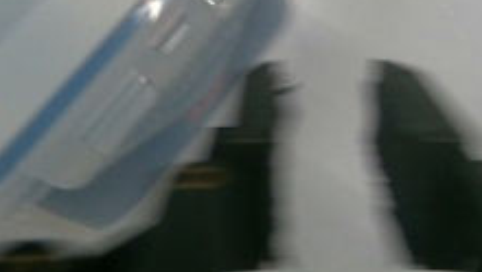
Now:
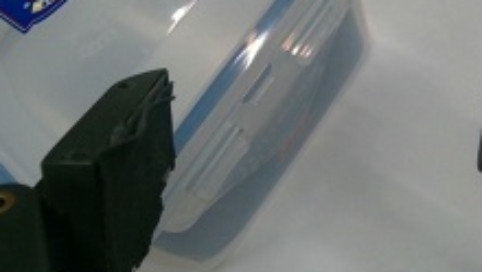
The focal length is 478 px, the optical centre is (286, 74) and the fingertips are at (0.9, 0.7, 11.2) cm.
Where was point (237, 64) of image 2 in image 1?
[146, 11]
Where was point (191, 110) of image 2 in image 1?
[92, 55]
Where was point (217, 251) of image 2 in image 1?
[116, 218]
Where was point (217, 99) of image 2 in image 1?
[122, 46]
